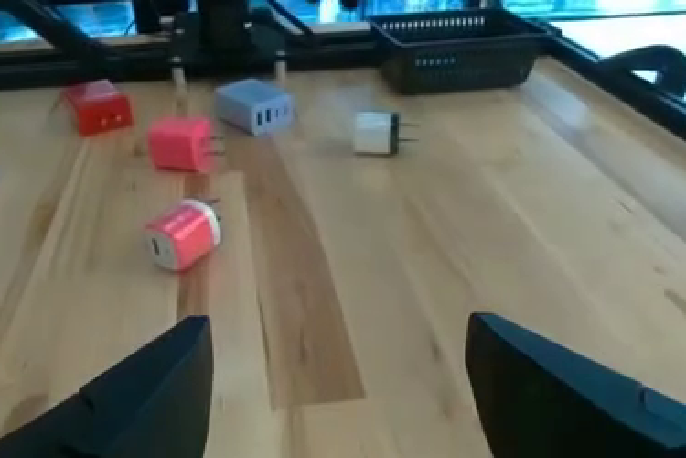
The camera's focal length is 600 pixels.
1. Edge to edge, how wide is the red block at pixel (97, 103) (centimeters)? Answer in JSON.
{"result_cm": 4.5}
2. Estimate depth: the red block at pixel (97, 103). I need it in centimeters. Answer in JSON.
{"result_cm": 51.1}
